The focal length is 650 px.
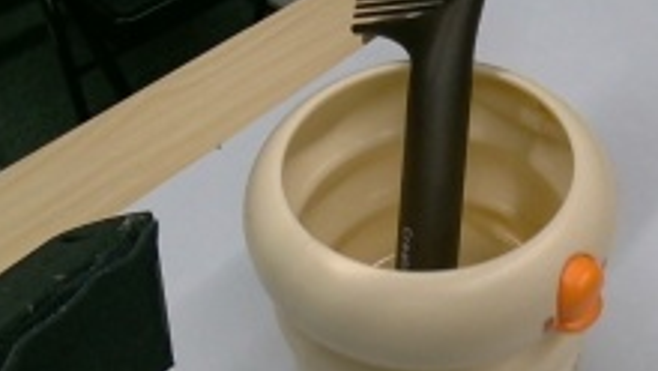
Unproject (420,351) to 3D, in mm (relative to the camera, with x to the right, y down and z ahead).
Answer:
(22, 40, 151)

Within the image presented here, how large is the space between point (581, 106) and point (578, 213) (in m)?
0.185

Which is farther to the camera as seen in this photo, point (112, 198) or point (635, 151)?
point (112, 198)

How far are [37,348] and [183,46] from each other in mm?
1573

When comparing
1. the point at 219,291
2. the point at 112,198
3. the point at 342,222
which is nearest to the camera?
the point at 342,222

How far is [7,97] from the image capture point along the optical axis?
157.2 centimetres

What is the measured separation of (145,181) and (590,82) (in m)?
0.239

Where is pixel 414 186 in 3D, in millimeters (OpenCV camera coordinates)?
(24, 1, 180)

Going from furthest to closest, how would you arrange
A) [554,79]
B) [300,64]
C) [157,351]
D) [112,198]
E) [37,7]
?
[37,7], [300,64], [112,198], [554,79], [157,351]

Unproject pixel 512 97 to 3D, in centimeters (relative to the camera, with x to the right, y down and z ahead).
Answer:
(5.6, -2.7, 19.3)

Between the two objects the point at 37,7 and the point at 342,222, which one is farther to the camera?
the point at 37,7

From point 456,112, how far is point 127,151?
0.816 ft

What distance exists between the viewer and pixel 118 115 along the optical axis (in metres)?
0.405

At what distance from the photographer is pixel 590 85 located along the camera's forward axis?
0.326 meters

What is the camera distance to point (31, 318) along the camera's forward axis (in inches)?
2.82

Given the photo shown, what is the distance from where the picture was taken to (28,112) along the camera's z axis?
1524 mm

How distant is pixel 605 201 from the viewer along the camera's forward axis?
6.17 inches

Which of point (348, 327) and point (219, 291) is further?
point (219, 291)

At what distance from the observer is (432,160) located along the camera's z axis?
0.177m

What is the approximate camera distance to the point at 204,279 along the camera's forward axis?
11.05 inches

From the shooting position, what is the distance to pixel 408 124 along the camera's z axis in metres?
0.182

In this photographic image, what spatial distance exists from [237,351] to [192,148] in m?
0.149

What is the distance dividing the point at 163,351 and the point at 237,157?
9.29 inches
